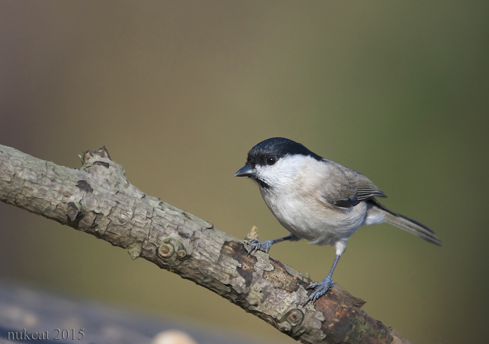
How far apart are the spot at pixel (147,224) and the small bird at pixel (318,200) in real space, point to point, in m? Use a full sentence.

The estimated distance from the small bird at pixel (318,200) to the spot at pixel (147,224) is 0.090 m.

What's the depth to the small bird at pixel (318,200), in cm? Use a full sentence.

Seen from the camera, the small bird at pixel (318,200) lies at a depth of 27.5 cm.

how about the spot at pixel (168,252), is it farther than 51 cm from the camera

Nope.

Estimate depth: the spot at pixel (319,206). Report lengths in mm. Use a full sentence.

From the viewpoint of this photo, the spot at pixel (319,206) is 276 mm away.

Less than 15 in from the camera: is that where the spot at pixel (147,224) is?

Yep.

